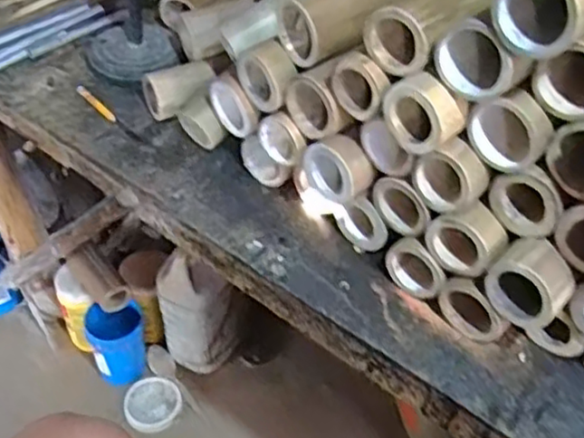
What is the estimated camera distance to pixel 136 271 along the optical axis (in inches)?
42.65

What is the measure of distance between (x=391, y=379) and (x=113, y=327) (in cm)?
65.2

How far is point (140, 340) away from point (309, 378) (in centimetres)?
28.6

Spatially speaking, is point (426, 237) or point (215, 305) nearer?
point (426, 237)

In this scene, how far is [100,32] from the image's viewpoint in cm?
83.5

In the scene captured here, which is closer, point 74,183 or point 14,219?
point 14,219

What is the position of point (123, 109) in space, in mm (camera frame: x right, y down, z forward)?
(-184, -119, 735)

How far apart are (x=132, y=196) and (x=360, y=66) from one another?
276mm

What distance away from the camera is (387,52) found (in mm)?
494

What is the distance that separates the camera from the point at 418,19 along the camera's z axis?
1.484 ft

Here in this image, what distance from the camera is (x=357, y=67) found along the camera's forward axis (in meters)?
0.500

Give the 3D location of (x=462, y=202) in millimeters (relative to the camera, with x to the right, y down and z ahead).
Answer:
(126, -12, 496)

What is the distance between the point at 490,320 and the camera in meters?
0.529

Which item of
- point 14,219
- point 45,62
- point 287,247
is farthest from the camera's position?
point 14,219

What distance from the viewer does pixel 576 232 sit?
461mm

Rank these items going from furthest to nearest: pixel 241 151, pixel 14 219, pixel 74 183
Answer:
pixel 74 183 > pixel 14 219 > pixel 241 151

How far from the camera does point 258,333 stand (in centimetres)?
116.9

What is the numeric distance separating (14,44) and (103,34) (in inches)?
4.27

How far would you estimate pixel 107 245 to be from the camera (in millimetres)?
1132

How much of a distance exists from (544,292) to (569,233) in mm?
45

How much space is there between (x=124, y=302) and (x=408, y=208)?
0.609 meters

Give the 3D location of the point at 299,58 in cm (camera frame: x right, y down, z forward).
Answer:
(0.6, -13.6, 56.9)

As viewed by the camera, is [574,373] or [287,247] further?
[287,247]
